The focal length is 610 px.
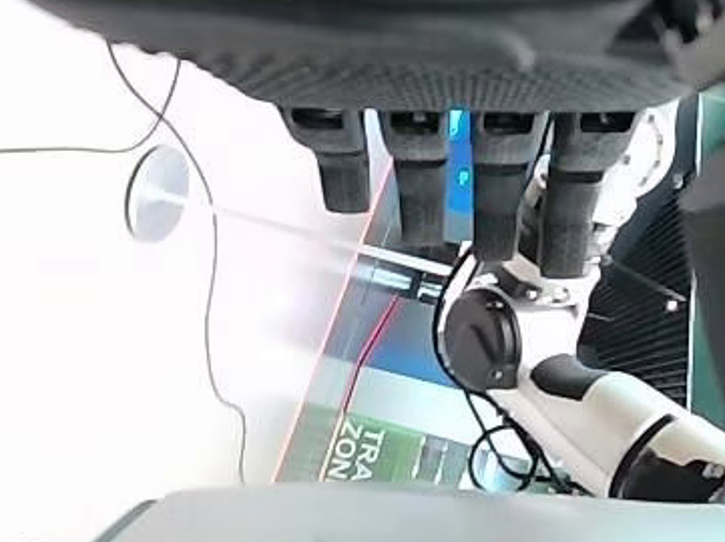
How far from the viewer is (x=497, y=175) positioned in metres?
0.157

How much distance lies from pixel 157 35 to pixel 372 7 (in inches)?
0.85

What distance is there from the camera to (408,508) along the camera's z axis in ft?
0.681

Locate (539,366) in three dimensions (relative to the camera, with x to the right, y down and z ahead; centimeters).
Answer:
(12.9, 6.9, 42.9)

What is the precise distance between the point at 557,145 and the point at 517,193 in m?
0.020

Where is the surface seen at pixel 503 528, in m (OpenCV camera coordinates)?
(0.047, 0.086, 0.197)

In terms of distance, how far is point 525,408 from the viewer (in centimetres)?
43.0

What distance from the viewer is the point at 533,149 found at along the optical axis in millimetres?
146

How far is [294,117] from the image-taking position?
5.14 inches

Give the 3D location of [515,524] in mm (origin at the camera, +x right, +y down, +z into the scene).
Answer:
(51, 86, 199)

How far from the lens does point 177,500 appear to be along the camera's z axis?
0.214 metres

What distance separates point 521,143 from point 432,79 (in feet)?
0.228

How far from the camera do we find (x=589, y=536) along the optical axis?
0.192 meters

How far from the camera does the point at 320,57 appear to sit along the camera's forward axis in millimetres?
69

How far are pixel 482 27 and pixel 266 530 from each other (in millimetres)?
178

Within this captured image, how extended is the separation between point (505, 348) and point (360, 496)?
23.6 cm

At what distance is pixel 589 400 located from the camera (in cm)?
38.8
